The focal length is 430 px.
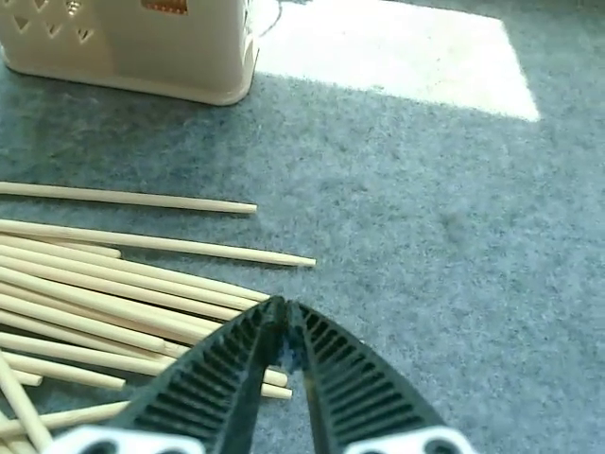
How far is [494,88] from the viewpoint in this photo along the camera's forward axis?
29.8 centimetres

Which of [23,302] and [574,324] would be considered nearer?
[23,302]

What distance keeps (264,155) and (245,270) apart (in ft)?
0.233

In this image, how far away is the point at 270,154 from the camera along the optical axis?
245mm

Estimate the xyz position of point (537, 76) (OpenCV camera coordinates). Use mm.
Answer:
(163, -110, 311)

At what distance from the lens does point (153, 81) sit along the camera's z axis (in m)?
0.246

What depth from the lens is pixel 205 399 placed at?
87mm

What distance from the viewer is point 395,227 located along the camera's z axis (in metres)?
0.235

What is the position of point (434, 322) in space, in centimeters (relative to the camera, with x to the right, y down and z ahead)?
(6.0, 4.7, 21.3)

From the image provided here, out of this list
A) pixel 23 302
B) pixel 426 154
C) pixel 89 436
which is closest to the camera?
pixel 89 436

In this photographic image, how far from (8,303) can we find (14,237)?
33 millimetres

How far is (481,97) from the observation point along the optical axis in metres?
0.291

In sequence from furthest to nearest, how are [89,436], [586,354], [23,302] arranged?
[586,354] → [23,302] → [89,436]

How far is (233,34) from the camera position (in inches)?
8.63

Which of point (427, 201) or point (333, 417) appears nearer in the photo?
point (333, 417)

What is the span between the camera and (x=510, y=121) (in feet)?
0.936

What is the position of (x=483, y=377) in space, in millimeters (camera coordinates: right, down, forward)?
(81, 72, 204)

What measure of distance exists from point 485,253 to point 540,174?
74 millimetres

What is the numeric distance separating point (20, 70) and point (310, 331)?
241 mm

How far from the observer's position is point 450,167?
26.0 centimetres

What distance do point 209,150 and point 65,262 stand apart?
9.2 cm

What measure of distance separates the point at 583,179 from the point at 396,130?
4.85 inches

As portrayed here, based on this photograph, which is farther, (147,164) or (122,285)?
(147,164)
